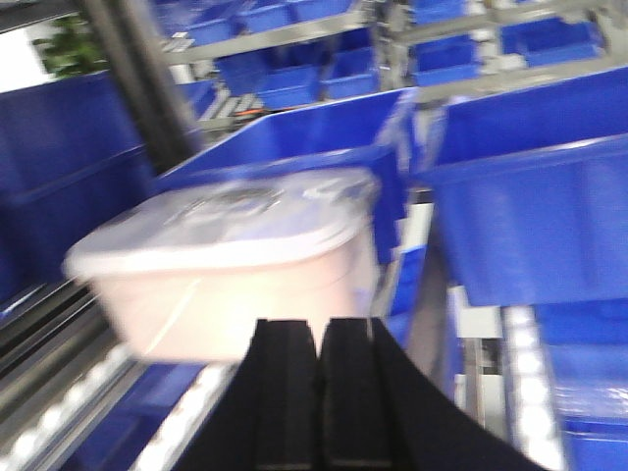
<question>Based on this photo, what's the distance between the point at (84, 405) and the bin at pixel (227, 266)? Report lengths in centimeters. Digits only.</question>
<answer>25.7</answer>
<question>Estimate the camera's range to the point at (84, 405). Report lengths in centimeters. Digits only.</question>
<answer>53.5</answer>
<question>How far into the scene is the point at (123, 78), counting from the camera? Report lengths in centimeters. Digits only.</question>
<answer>84.9</answer>
